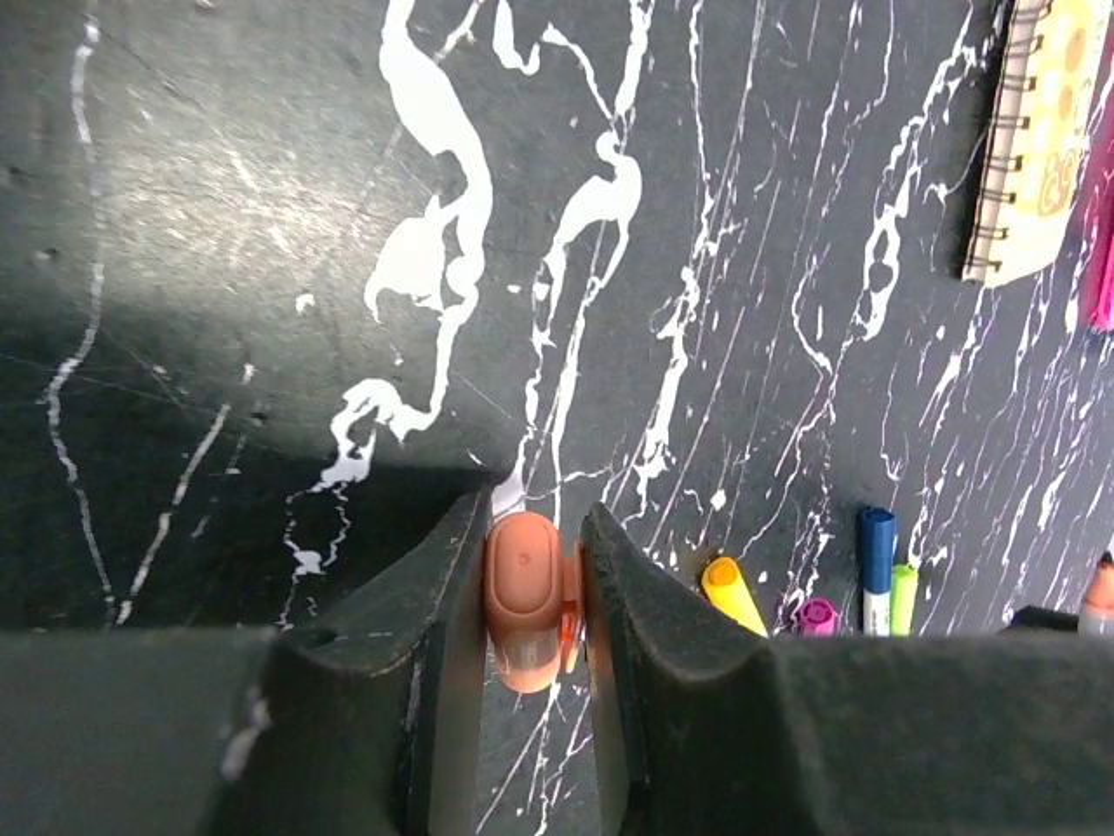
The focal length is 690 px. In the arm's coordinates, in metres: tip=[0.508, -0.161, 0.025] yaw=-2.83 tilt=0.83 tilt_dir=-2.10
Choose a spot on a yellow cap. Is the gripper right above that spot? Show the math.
Yellow cap: pixel (724, 587)
Going straight down, the gripper lands at: (511, 494)
Gap right in the image ≈ 0.072 m
Gap up in the image ≈ -0.051 m
Image right, in the arm's axes = (cos(yaw), sin(yaw)) = (cos(-2.83), sin(-2.83)) = (-0.952, -0.307)
Image up, in the arm's axes = (-sin(yaw), cos(yaw)) = (0.307, -0.952)
Move = gap right · image right + gap up · image up = 0.072 · (-0.952, -0.307) + (-0.051) · (0.307, -0.952) = (-0.084, 0.026) m
Target = tip + move = (0.508, -0.161) + (-0.084, 0.026) = (0.424, -0.135) m
Distance to move = √((-0.084)² + 0.026²) = 0.088 m
Lined up (within 0.02 m)? 0.088 ≥ 0.02, so no
